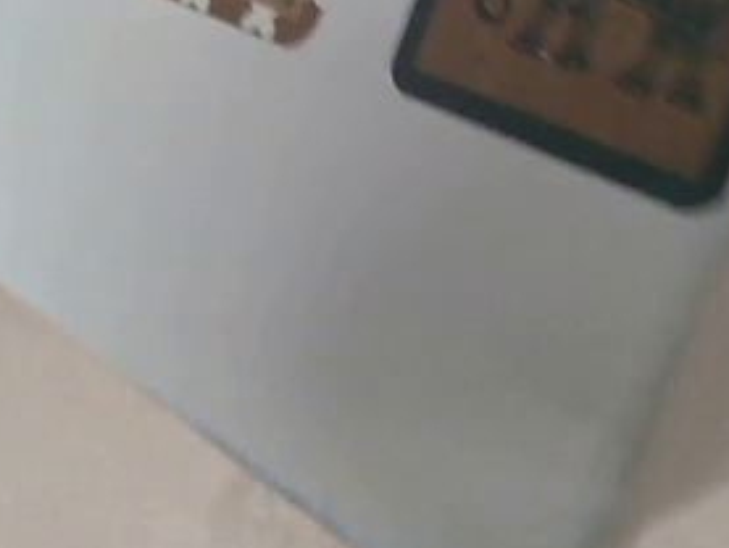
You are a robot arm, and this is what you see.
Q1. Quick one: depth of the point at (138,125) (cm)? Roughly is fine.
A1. 13 cm

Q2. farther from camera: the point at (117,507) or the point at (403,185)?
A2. the point at (117,507)

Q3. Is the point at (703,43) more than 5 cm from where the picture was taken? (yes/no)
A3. yes

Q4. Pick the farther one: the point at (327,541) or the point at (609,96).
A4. the point at (327,541)

